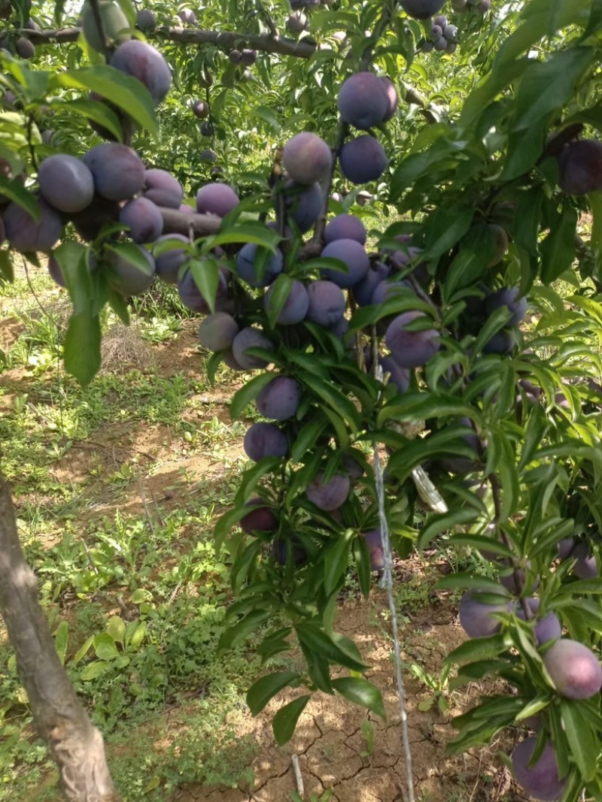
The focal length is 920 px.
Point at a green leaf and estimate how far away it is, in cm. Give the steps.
Location: (115, 92)
Opposite edges: (59, 72), (156, 114)
Apparent size = √((156 − 59)² + (114 − 72)²) = 106 px
Physical size ≈ 7.9 cm
Depth = focal length × physical size ÷ apparent size = 920 × 7.9 ÷ 106 = 68.6 cm
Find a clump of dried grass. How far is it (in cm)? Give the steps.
Location: (125, 350)
Opposite edges: (103, 337), (154, 366)
Apparent size = √((154 − 103)² + (366 − 337)²) = 59 px
Physical size ≈ 20.0 cm
Depth = focal length × physical size ÷ apparent size = 920 × 20.0 ÷ 59 = 311.9 cm
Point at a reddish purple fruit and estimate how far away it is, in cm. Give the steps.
Location: (144, 67)
Opposite edges: (120, 45), (168, 91)
Apparent size = √((168 − 120)² + (91 − 45)²) = 66 px
Physical size ≈ 5.6 cm
Depth = focal length × physical size ÷ apparent size = 920 × 5.6 ÷ 66 = 78.1 cm
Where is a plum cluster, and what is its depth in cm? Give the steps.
Location: (364, 116)
Opposite edges: (360, 183), (369, 72)
Apparent size = √((369 − 360)² + (183 − 72)²) = 111 px
Physical size ≈ 10.4 cm
Depth = focal length × physical size ÷ apparent size = 920 × 10.4 ÷ 111 = 86.2 cm
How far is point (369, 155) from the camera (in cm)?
87.0
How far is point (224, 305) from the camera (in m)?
0.837
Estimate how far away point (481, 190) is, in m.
0.824
